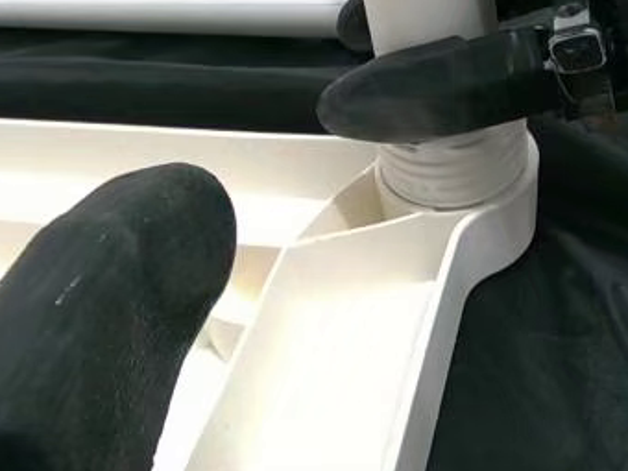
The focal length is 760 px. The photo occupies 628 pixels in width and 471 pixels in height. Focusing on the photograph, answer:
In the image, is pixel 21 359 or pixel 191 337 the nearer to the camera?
pixel 21 359

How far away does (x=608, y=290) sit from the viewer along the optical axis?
0.749ft

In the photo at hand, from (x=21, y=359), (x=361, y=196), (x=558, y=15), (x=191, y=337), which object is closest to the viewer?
(x=21, y=359)

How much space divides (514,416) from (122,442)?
0.157 metres

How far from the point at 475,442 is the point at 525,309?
0.157ft

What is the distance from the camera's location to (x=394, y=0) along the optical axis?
189mm

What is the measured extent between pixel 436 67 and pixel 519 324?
0.292 ft

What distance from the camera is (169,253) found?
0.085 m

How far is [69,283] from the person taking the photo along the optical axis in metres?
0.070

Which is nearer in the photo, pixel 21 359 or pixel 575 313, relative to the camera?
pixel 21 359

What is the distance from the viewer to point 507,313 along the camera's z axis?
233 millimetres

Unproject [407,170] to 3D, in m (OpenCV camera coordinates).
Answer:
(0.028, -0.020, 0.223)

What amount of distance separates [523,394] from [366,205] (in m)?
0.079

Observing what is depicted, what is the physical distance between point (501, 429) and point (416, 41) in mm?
108

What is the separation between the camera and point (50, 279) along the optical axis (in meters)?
0.070

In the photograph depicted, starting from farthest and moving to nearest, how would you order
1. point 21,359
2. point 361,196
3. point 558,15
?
point 361,196, point 558,15, point 21,359

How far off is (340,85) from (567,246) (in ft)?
0.324

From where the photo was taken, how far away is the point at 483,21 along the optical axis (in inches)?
7.55

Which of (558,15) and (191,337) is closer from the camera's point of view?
(191,337)

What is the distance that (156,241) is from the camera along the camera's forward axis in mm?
83

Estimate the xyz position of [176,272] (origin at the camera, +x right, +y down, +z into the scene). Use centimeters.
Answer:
(-1.5, 0.4, 8.7)

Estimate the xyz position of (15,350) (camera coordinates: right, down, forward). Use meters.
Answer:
(-0.023, 0.009, 0.063)

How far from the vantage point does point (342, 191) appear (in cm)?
24.9
